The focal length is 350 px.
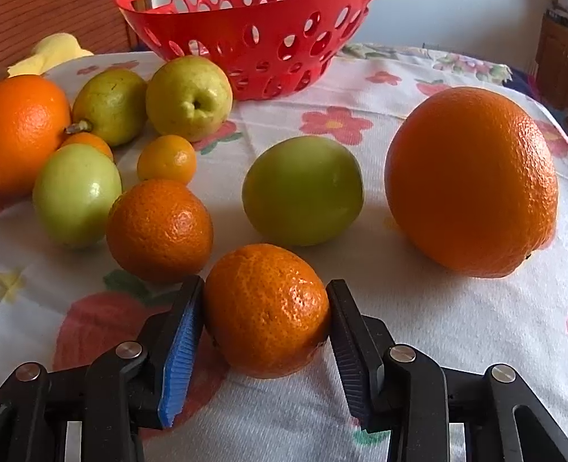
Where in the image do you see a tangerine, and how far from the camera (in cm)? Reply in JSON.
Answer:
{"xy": [267, 310], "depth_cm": 9.6}

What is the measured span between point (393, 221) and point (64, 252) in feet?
0.58

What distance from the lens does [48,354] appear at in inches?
4.74

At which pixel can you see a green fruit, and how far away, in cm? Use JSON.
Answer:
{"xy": [77, 194], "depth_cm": 14.0}

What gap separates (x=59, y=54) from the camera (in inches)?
22.33

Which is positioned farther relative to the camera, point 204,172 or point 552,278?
point 204,172

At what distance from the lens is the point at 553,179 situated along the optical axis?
10.9 cm

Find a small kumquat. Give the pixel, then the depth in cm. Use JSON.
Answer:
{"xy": [166, 159], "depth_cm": 17.9}

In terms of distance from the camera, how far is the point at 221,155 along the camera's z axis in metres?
0.22

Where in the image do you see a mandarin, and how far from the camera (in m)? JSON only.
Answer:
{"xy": [159, 230], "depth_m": 0.124}

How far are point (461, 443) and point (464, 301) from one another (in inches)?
2.59

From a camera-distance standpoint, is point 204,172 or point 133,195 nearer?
point 133,195

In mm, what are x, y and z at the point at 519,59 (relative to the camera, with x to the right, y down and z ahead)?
(1477, -992, 1592)

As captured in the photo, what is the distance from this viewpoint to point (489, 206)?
11.4 cm

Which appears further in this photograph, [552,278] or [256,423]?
[552,278]

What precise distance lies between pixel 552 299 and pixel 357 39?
207.9 centimetres

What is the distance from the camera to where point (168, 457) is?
0.10 metres

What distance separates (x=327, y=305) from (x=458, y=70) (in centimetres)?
124.9

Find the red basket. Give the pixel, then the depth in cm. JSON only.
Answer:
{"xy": [251, 46], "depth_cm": 21.1}

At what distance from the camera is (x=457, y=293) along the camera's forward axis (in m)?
0.15

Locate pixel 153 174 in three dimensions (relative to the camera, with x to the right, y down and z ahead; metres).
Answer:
(-0.070, -0.030, 0.178)

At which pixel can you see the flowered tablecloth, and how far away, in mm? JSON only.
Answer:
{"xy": [472, 329], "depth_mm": 133}

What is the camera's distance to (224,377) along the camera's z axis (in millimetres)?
122
